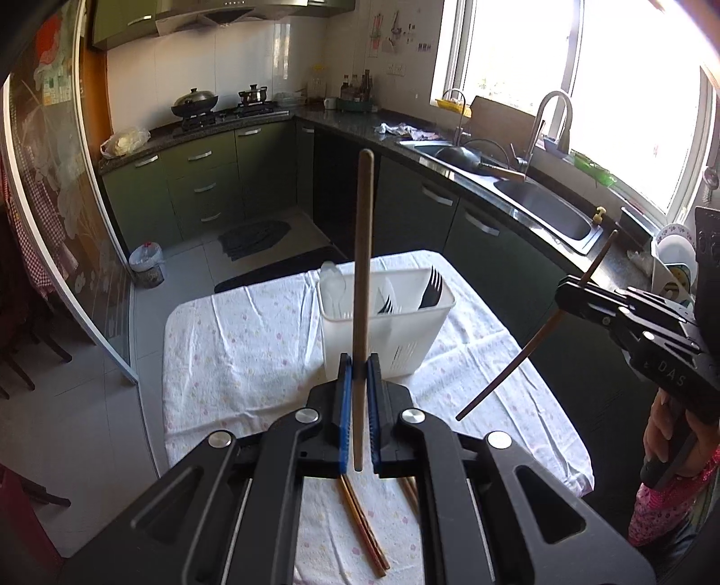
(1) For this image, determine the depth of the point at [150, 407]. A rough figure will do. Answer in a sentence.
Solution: From the lens, the point at [150, 407] is about 92 cm away.
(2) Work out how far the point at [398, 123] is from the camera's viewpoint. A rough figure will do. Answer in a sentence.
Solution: Seen from the camera, the point at [398, 123] lies at a depth of 135 cm.
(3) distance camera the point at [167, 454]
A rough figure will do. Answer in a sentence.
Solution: The estimated depth of the point at [167, 454] from the camera is 26 cm.
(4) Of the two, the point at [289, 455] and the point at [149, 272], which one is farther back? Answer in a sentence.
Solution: Between the point at [149, 272] and the point at [289, 455], the one that lies farther from the camera is the point at [149, 272].
